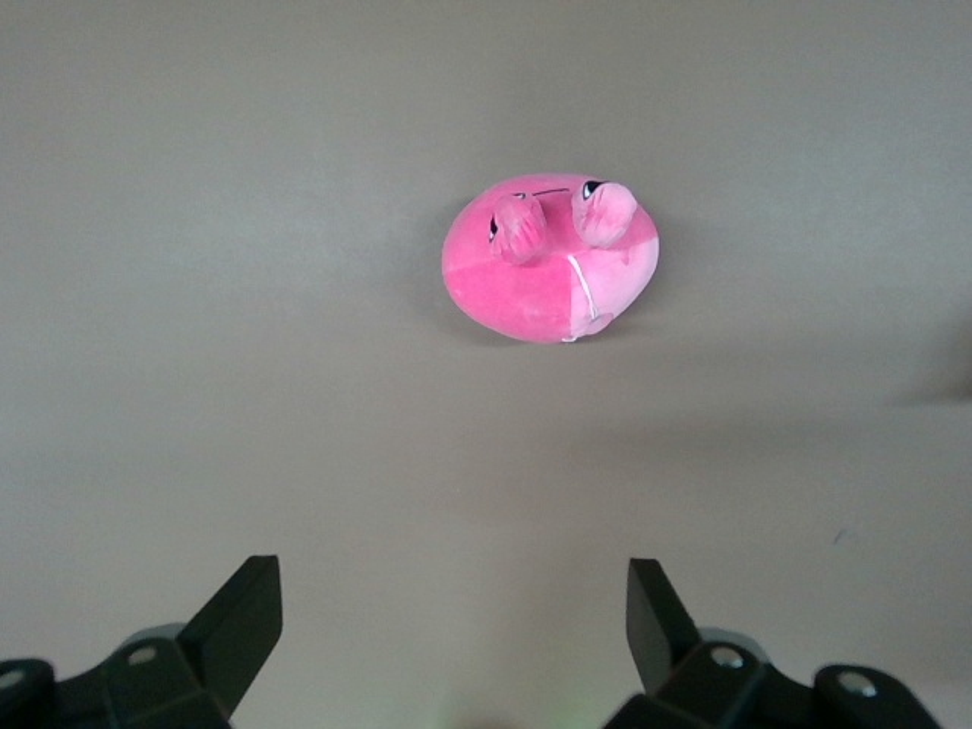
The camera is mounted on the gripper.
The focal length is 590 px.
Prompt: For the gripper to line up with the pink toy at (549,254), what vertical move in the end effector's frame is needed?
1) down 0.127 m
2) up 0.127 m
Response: 2) up 0.127 m

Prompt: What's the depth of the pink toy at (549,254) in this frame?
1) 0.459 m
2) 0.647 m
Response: 1) 0.459 m

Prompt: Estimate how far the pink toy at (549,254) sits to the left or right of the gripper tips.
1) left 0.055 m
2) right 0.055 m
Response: 2) right 0.055 m

